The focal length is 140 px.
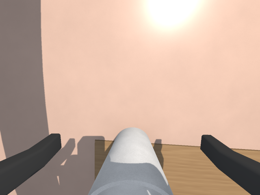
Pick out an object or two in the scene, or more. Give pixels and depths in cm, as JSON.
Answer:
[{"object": "cup", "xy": [131, 167], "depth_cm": 9.8}]

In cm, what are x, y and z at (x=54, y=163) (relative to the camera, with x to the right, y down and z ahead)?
(-11.2, 9.7, 20.6)

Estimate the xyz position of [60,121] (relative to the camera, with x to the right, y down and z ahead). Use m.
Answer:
(-0.096, 0.033, 0.193)

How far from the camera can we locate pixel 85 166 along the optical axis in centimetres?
20.5

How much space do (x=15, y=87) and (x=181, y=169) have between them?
0.253 metres

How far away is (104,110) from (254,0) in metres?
0.217

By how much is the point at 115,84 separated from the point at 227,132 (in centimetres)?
16.3

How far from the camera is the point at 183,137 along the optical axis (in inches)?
7.55

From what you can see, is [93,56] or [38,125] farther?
[38,125]

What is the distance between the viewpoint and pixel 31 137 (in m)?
0.199

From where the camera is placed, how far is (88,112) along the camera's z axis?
18.9cm

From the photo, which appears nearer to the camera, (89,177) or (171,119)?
(171,119)

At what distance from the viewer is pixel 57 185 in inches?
8.40

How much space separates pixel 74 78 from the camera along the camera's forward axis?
180mm

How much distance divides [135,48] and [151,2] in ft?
0.174

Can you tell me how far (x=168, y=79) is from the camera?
0.177 meters

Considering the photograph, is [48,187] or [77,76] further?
[48,187]

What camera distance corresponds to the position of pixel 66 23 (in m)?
0.168
